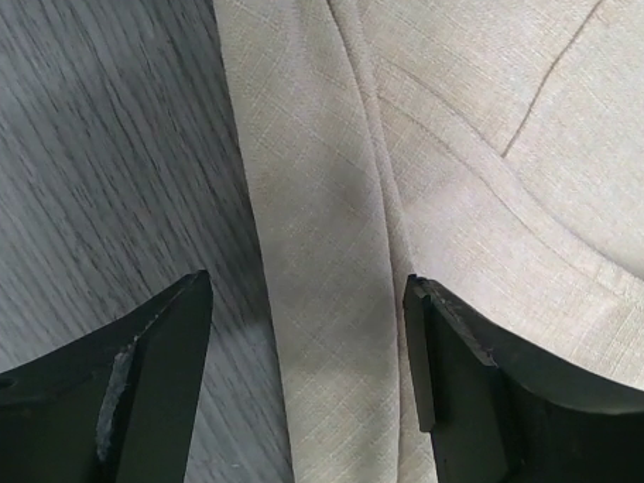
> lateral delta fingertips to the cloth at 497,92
6.0 centimeters right
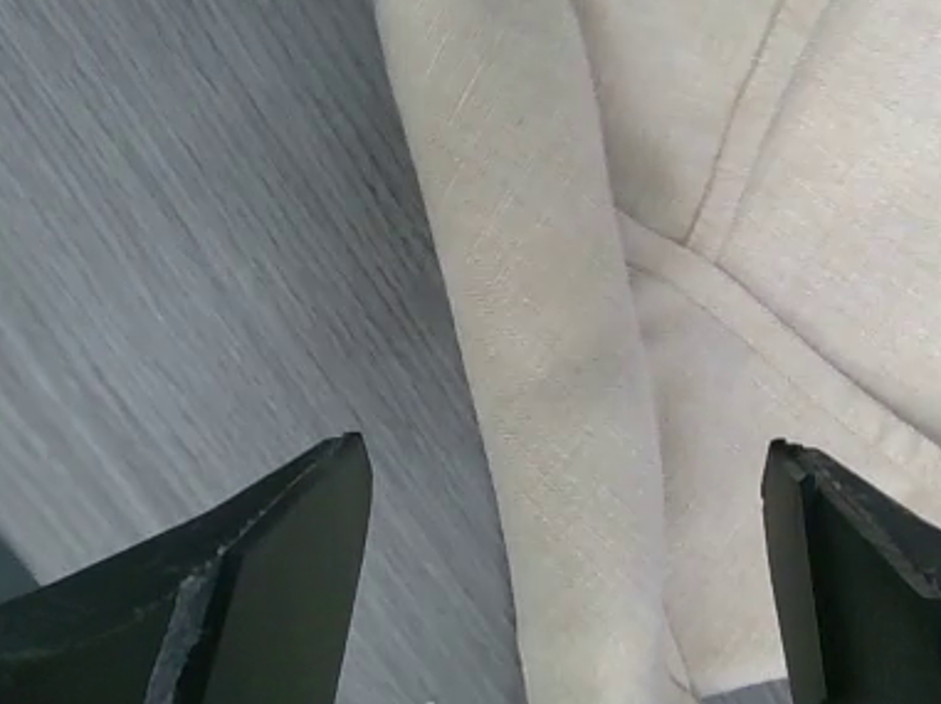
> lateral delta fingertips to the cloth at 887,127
7.7 centimeters right
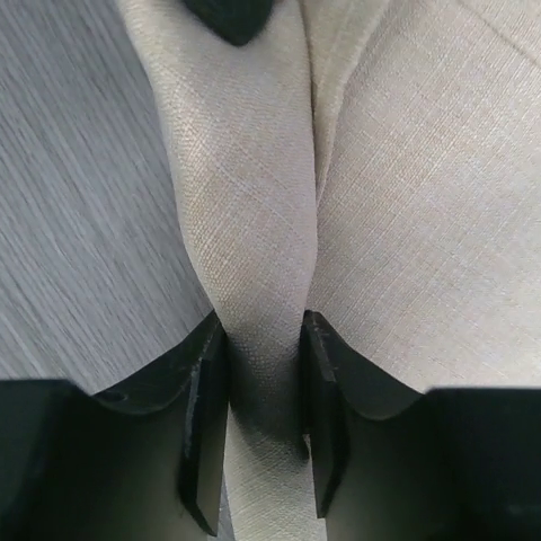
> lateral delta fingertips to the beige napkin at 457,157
6.2 centimeters right
